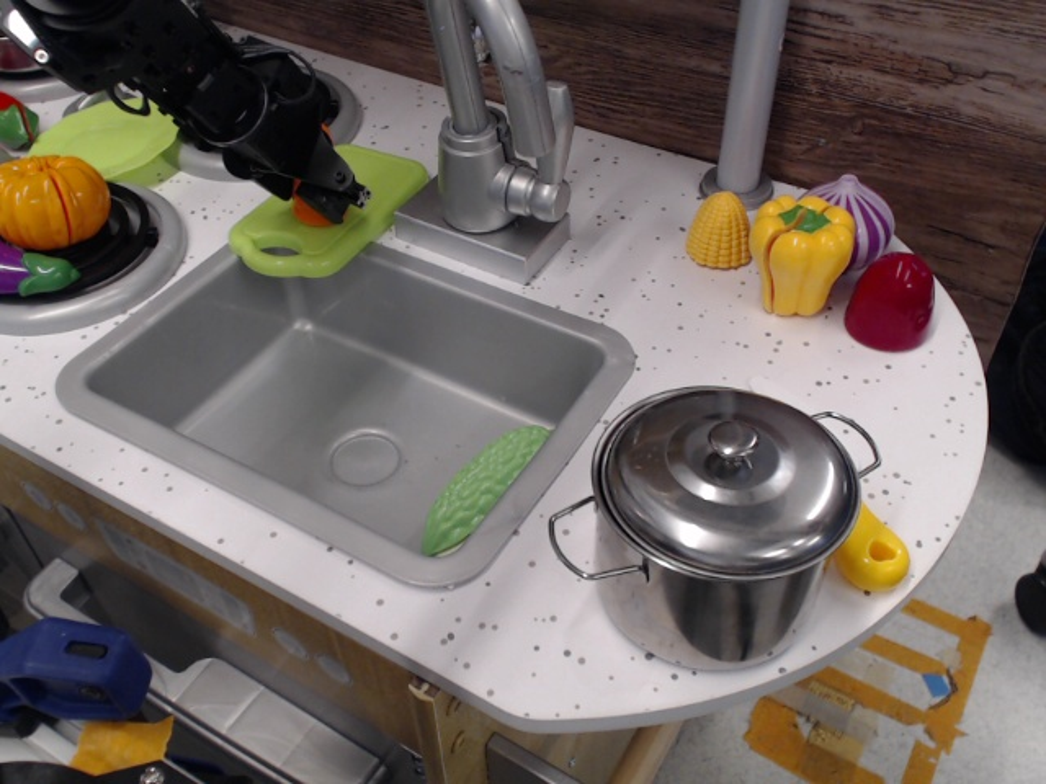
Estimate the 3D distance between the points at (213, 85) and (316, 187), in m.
0.09
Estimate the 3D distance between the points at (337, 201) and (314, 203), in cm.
1.7
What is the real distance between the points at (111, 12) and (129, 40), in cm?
2.6
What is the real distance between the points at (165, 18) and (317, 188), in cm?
15.1
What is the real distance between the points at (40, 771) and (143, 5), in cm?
25.7
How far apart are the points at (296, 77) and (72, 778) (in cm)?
34.0
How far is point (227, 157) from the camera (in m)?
0.54
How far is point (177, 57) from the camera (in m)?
0.41
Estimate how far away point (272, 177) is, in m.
0.56
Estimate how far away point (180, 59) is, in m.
0.41
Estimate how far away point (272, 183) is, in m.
0.56
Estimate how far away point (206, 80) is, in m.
0.44
